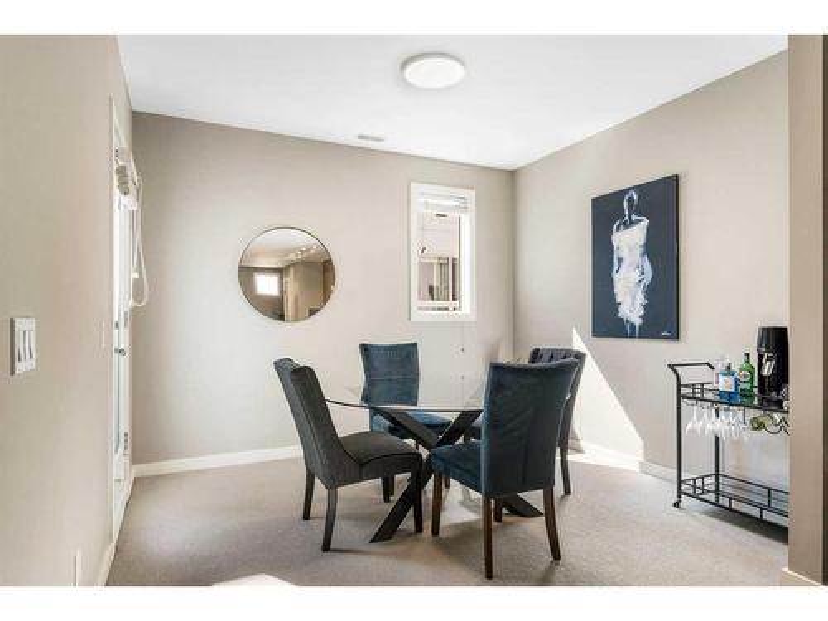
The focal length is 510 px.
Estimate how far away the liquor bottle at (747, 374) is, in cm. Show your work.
Edges: (746, 351), (747, 397)
Real size ≈ 25.1 cm
Size in pixels = sqrt((747 - 746)^2 + (397 - 351)^2) = 46 px
Distance from the camera = focal length * real size / size in pixels = 510 * 25.1 / 46 = 278.3 cm
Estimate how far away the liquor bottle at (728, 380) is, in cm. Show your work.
Edges: (728, 362), (730, 402)
Real size ≈ 22.1 cm
Size in pixels = sqrt((730 - 728)^2 + (402 - 362)^2) = 40 px
Distance from the camera = focal length * real size / size in pixels = 510 * 22.1 / 40 = 281.8 cm
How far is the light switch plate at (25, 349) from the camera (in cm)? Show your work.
Edges: (24, 317), (23, 373)
Real size ≈ 12.2 cm
Size in pixels = sqrt((24 - 23)^2 + (373 - 317)^2) = 56 px
Distance from the camera = focal length * real size / size in pixels = 510 * 12.2 / 56 = 111.1 cm
